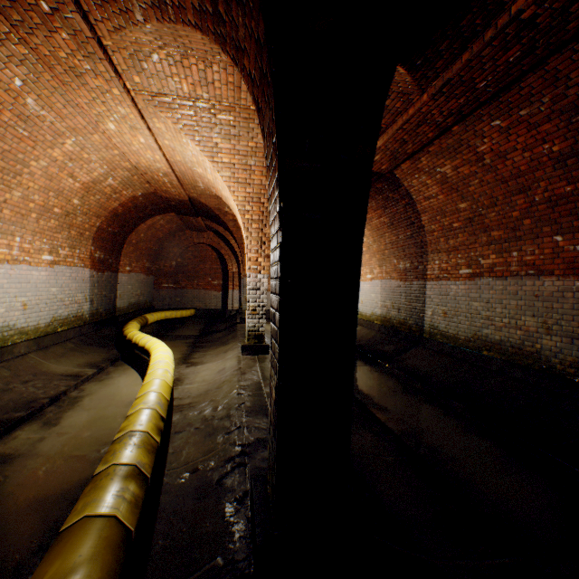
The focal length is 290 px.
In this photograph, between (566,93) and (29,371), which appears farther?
(29,371)

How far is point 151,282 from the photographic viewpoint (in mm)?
14875

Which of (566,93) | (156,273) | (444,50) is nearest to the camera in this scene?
(444,50)

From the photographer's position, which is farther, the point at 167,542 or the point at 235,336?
the point at 235,336

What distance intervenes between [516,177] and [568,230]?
1194 millimetres

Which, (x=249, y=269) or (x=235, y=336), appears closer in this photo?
(x=249, y=269)

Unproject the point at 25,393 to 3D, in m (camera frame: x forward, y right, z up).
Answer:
(4.72, -4.30, -1.69)

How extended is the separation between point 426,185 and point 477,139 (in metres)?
1.79

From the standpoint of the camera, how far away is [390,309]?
1003 centimetres

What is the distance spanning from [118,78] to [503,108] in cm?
543

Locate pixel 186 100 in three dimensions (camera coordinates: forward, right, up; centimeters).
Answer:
(445, -158, 290)

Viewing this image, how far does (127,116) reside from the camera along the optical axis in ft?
15.6

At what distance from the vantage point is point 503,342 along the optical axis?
5.76m

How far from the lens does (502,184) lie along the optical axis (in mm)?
5293

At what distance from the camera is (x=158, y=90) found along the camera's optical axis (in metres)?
4.26

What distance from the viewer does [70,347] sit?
704 centimetres

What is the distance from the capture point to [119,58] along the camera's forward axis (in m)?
3.66

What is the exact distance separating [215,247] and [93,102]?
455 inches

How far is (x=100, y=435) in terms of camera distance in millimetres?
3814

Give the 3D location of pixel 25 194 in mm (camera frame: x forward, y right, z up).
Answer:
(5594, -5096, 1827)

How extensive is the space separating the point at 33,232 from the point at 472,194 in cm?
920

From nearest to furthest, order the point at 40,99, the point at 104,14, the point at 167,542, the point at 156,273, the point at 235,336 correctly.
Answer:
1. the point at 167,542
2. the point at 104,14
3. the point at 40,99
4. the point at 235,336
5. the point at 156,273

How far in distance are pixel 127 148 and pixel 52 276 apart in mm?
3586
